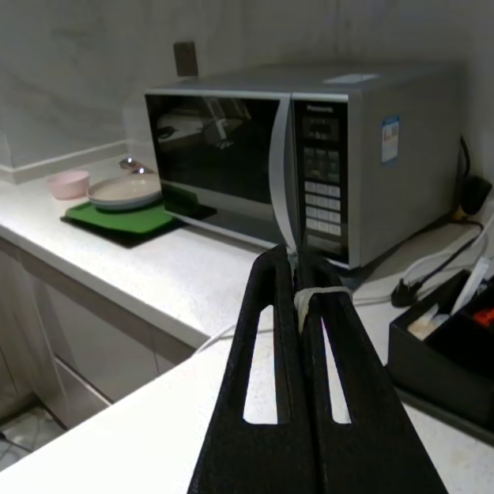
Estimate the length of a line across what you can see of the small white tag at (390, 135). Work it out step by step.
Real size ≈ 6.3 cm
Edge pixels: (390, 161), (391, 117)
Size in pixels = sqrt((391 - 390)^2 + (161 - 117)^2) = 44 px
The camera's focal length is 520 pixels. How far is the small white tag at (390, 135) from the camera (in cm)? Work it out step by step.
Depth = focal length * real size / size in pixels = 520 * 6.3 / 44 = 74.5 cm
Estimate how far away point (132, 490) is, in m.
0.50
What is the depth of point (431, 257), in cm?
80.7
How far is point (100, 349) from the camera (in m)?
1.14
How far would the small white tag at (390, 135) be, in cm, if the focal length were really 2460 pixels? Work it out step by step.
Depth = focal length * real size / size in pixels = 2460 * 6.3 / 44 = 352.2 cm
